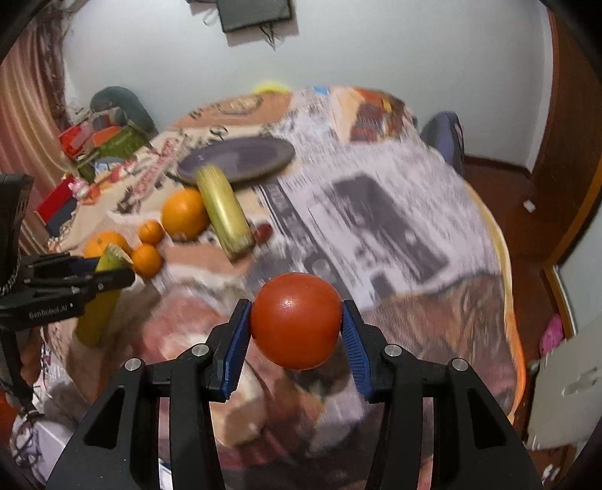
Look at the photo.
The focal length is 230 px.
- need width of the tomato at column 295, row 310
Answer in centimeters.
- 4.4 centimeters
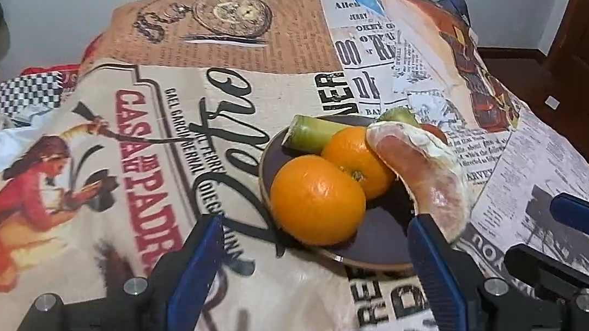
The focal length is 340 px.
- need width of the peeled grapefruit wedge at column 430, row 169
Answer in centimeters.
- 4.5 centimeters
